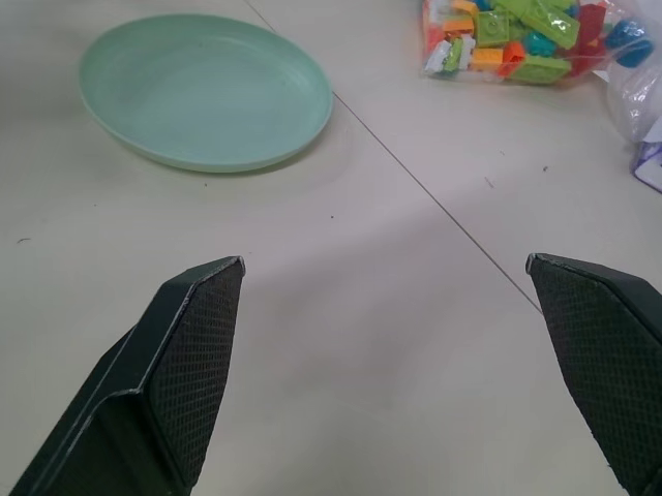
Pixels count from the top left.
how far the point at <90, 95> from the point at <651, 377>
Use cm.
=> 35.0 cm.
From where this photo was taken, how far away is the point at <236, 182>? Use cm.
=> 29.6 cm.
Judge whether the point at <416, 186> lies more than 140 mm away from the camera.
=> Yes.
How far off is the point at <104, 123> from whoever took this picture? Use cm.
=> 28.2 cm.
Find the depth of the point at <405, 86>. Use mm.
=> 428 mm.
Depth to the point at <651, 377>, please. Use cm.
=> 6.3 cm.
